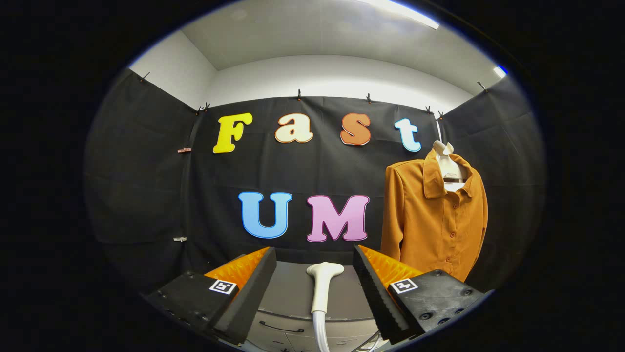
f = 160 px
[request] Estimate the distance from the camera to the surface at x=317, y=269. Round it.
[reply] 0.42 m
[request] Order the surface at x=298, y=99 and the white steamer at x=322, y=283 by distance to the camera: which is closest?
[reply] The white steamer at x=322, y=283
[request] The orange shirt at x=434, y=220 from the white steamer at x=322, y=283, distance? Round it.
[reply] 0.37 m
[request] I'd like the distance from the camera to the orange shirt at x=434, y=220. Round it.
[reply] 0.35 m
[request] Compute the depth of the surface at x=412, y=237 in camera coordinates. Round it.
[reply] 0.35 m
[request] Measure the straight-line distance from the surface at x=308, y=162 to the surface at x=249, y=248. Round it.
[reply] 0.73 m
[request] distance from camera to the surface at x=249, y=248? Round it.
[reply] 0.88 m
